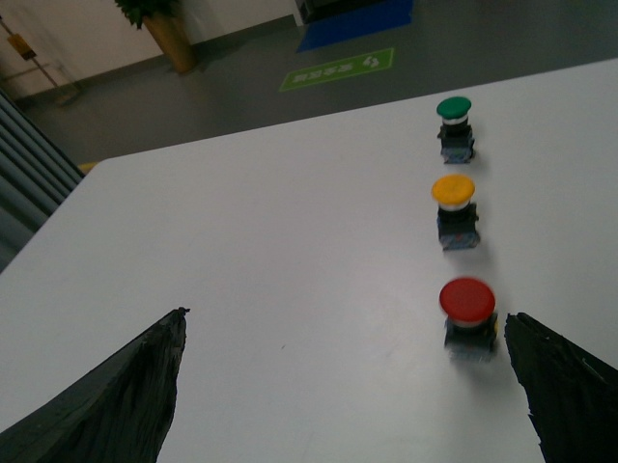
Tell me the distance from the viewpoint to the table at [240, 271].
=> Close to 50 cm.
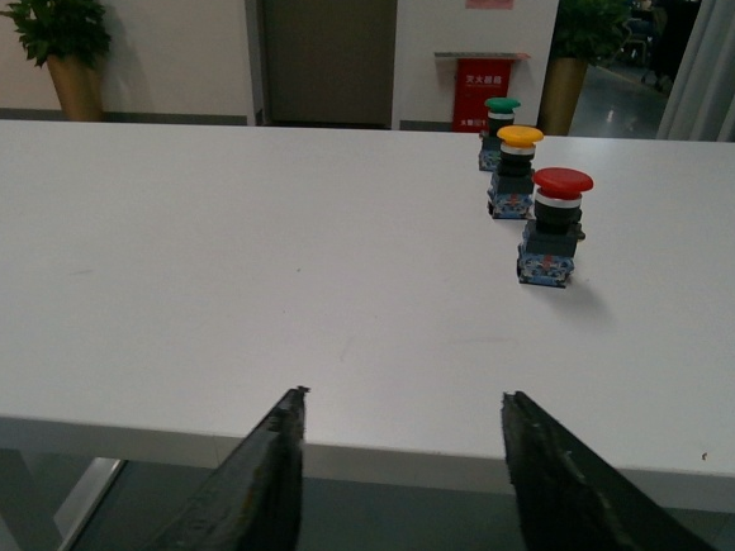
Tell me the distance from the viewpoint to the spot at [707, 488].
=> Close to 23 cm.
